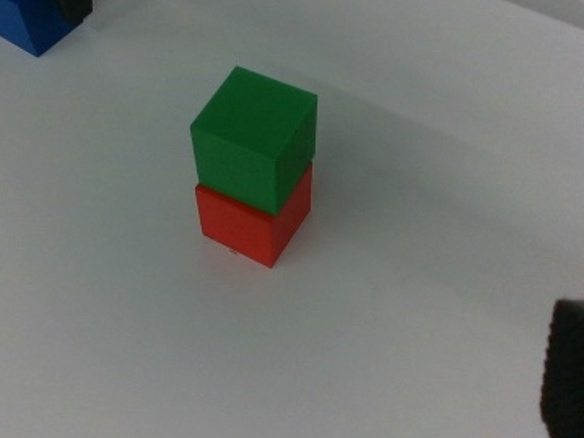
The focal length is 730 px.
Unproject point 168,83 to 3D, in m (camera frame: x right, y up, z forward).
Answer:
(-0.089, 0.098, 0.525)

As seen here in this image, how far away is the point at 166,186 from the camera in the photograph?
1.557ft

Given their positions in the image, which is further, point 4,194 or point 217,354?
point 4,194

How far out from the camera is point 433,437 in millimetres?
393

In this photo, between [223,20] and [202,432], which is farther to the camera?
[223,20]

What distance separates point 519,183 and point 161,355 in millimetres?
251

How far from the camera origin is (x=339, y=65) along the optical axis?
540 mm

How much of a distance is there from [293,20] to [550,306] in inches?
11.04

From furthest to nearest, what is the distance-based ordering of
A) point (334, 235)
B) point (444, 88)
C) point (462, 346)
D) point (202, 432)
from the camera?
point (444, 88), point (334, 235), point (462, 346), point (202, 432)

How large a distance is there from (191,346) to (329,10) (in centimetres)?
29.6

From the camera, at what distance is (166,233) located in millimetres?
455

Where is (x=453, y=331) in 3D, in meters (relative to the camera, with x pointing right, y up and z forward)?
(0.090, -0.063, 0.427)

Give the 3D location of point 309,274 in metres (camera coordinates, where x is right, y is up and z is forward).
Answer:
(0.010, -0.033, 0.443)

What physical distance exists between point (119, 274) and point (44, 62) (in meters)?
0.19

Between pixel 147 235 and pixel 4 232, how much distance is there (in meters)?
0.09

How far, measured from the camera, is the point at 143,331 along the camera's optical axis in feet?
1.37

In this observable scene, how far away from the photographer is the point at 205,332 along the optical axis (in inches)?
16.53

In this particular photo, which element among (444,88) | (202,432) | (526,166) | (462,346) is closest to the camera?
(202,432)

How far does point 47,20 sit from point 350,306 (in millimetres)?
306

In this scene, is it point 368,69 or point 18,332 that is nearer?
point 18,332

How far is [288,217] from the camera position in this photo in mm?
431

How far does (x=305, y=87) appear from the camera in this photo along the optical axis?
1.742 ft

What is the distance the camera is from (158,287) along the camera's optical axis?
43.4 centimetres
